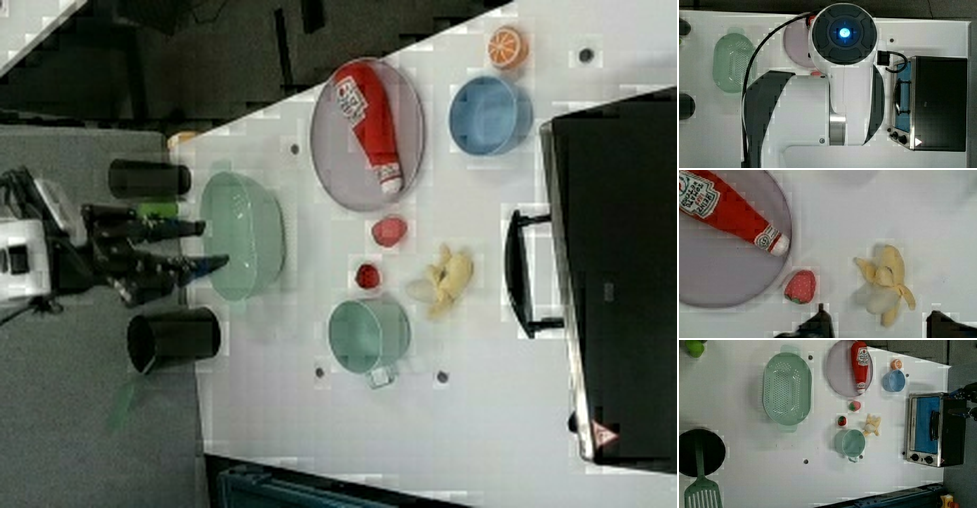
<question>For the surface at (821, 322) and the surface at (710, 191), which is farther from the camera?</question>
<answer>That's the surface at (710, 191).</answer>
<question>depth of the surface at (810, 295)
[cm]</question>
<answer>The depth is 54.7 cm.</answer>
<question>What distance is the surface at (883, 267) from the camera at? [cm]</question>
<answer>I'd estimate 56.1 cm.</answer>
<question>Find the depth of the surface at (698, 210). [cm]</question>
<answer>51.2 cm from the camera.</answer>
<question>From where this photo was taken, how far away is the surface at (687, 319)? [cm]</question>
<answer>Its depth is about 55.7 cm.</answer>
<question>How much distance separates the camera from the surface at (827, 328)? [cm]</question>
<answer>It's about 13.9 cm away.</answer>
